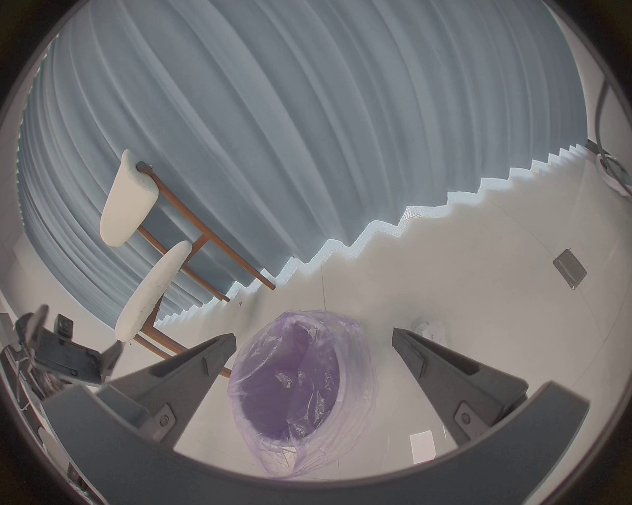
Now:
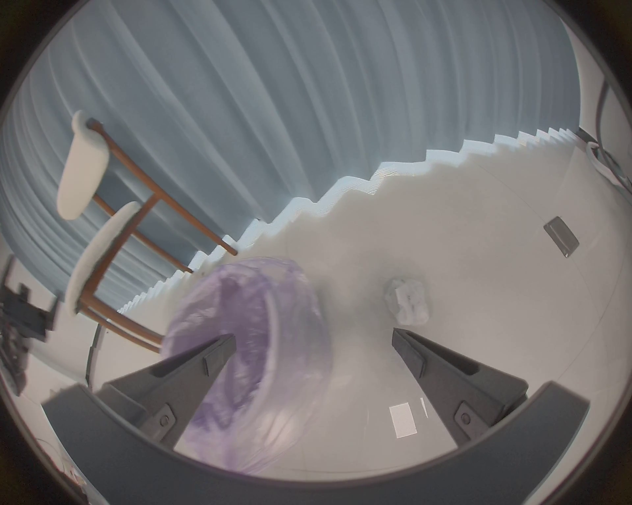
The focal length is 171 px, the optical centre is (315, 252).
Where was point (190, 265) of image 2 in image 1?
[227, 294]
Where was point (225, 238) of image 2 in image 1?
[262, 271]
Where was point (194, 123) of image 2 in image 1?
[242, 176]
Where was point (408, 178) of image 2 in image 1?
[431, 221]
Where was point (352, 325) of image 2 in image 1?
[383, 358]
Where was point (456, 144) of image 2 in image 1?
[474, 185]
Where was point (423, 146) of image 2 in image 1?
[444, 190]
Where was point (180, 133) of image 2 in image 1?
[226, 180]
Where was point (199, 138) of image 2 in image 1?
[247, 189]
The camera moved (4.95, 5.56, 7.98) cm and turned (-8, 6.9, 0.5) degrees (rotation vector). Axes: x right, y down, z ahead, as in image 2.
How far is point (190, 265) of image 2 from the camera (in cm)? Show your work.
Match in image 1: (227, 294)
Lens distortion: too large to triangulate
Depth by eye ≈ 79.5 cm
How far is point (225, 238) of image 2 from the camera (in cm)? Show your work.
Match in image 1: (262, 271)
Lens distortion: too large to triangulate
Depth by eye ≈ 70.9 cm
